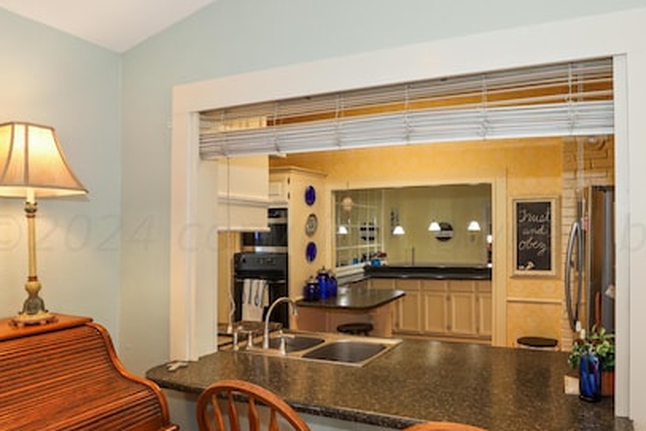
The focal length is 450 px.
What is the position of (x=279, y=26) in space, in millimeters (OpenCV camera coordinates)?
(-170, -817, 2028)

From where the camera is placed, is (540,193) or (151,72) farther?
(540,193)

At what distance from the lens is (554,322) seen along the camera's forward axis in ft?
14.0

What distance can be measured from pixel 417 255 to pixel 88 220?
5677mm

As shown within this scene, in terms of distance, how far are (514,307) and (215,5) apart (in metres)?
3.91

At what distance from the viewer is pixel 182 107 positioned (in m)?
2.25

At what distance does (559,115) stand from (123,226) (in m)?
2.10

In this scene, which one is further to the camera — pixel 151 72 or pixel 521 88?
pixel 151 72

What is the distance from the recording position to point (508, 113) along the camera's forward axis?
1.51 metres

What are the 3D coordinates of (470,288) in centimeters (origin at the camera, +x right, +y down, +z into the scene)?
(192, 95, 549)

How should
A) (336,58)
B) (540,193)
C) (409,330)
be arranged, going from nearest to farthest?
(336,58)
(540,193)
(409,330)

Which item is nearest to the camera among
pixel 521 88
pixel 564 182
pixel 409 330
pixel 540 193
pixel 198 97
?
pixel 521 88

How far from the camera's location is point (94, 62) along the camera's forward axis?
239 centimetres

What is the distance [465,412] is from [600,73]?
1218 millimetres

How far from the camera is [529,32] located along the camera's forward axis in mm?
1461

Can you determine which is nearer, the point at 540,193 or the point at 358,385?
the point at 358,385

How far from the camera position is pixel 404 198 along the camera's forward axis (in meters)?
7.33

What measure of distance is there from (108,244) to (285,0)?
1.45m

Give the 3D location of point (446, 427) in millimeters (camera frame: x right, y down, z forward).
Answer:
(300, 510, 1017)

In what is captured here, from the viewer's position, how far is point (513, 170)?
4601 millimetres

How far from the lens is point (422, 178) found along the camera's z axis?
198 inches

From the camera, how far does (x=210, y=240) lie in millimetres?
2308

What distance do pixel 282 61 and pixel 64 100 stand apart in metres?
1.04
